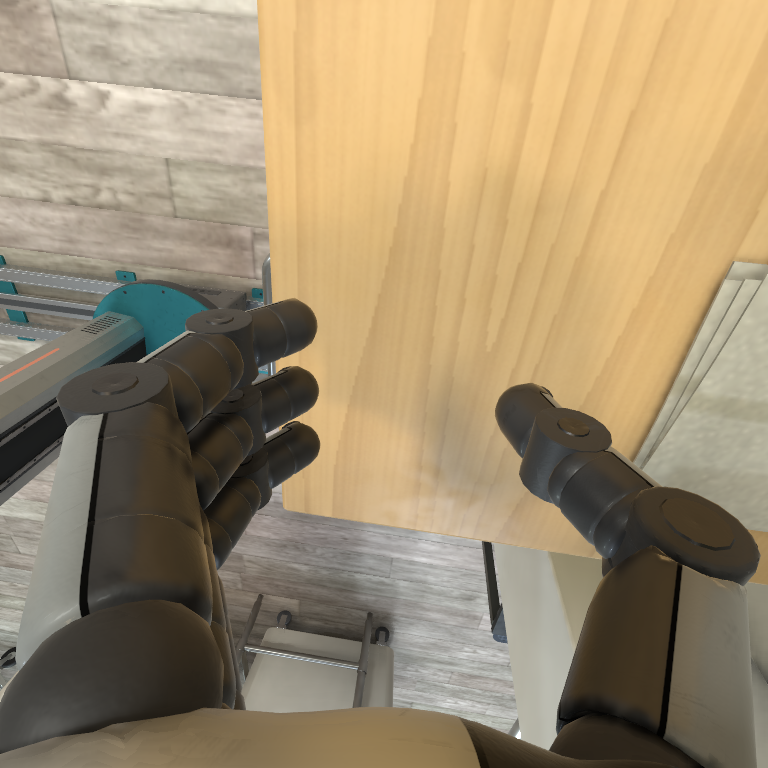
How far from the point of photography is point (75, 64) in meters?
1.012

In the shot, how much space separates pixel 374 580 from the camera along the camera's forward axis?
1.953 meters

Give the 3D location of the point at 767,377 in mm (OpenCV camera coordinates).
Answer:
(184, -3, 196)

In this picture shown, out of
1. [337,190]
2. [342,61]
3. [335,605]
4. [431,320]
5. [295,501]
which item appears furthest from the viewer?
[335,605]

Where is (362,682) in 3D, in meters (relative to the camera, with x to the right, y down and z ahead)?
(-0.096, 1.331, 1.822)

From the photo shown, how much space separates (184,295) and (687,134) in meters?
1.072

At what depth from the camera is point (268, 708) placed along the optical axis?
69.76 inches

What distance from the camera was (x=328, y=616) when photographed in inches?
84.98

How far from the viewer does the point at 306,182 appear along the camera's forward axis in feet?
0.594

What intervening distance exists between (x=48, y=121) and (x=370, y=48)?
140.5cm

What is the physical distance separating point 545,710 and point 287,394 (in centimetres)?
48.4

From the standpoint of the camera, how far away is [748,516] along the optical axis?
244mm

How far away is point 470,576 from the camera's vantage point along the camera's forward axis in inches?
73.13

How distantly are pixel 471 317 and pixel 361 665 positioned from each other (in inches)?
84.11

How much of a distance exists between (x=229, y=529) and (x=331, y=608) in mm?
2313

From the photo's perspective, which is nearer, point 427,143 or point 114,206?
point 427,143

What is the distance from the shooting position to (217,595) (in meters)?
0.071

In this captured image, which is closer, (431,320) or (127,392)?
(127,392)

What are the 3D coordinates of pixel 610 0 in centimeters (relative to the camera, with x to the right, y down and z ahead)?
(7.8, -13.2, 14.1)

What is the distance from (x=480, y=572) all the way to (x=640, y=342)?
1.875 metres

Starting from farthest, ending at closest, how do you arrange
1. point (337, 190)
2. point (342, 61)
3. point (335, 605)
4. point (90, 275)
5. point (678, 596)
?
point (335, 605), point (90, 275), point (337, 190), point (342, 61), point (678, 596)

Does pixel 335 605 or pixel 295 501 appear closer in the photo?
pixel 295 501

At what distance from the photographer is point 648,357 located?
20.5cm
